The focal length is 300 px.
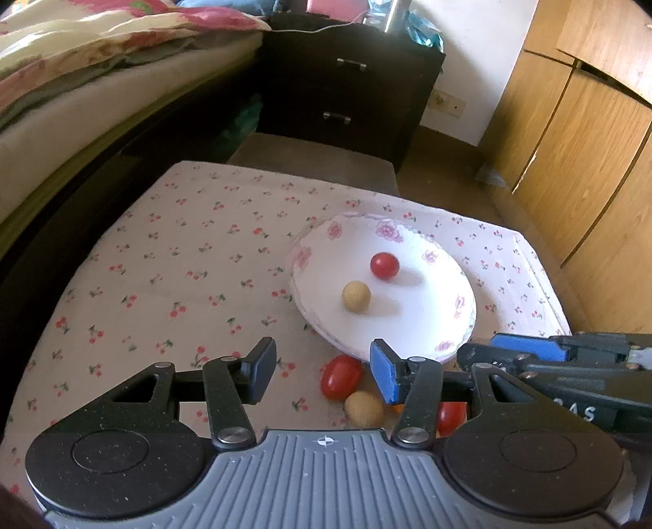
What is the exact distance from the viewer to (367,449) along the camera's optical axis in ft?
0.186

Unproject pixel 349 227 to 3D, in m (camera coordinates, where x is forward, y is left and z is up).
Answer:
(0.327, -0.027, 0.051)

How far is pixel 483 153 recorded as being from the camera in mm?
1253

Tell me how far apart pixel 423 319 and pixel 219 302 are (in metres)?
0.190

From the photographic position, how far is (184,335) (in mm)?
221

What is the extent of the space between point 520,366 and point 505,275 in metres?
0.287

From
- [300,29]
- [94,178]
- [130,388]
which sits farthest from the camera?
[300,29]

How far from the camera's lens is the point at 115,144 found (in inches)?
11.29

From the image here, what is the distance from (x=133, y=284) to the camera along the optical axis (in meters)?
0.235

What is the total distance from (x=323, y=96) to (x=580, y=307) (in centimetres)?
101.6

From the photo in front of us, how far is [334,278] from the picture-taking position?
0.292 meters

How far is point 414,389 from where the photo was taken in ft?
0.266

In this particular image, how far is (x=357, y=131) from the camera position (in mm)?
961

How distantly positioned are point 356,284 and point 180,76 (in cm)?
42.4

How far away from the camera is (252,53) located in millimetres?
695

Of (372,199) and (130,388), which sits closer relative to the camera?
(130,388)

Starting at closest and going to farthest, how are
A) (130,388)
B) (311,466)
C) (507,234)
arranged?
1. (311,466)
2. (130,388)
3. (507,234)

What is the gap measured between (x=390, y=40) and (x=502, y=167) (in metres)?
0.729

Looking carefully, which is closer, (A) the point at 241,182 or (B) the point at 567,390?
(B) the point at 567,390

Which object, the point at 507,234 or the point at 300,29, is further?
the point at 300,29

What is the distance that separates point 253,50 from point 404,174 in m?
0.711

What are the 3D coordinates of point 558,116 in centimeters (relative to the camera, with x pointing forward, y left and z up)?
(72.3, -82.2, 56.1)

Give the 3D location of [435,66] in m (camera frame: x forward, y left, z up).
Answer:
(0.758, -0.352, 0.665)
